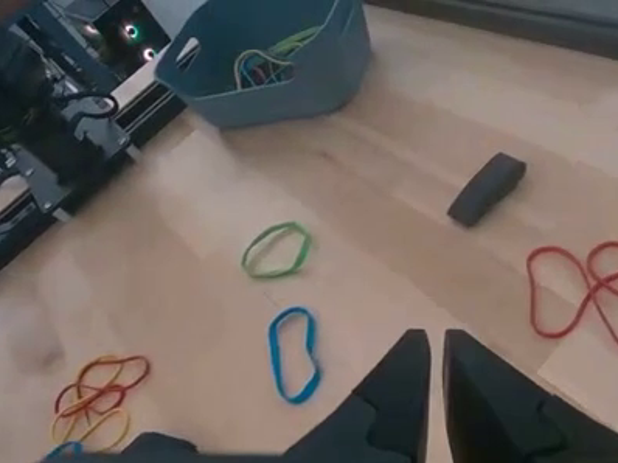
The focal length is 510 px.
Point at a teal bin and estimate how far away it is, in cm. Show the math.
Location: (235, 25)
Edges: (157, 64), (367, 64)
Size in the image = 367 - 157 = 210 px
Actual size ≈ 21.7 cm
Depth = focal length * actual size / size in the image = 510 * 21.7 / 210 = 52.7 cm
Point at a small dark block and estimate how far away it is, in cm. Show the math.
Location: (497, 179)
Edges: (456, 220), (516, 160)
Size in the image = sqrt((516 - 456)^2 + (220 - 160)^2) = 85 px
Actual size ≈ 5.7 cm
Depth = focal length * actual size / size in the image = 510 * 5.7 / 85 = 34.2 cm
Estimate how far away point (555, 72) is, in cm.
40.8
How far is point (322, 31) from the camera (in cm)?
42.4
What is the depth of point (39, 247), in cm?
56.0
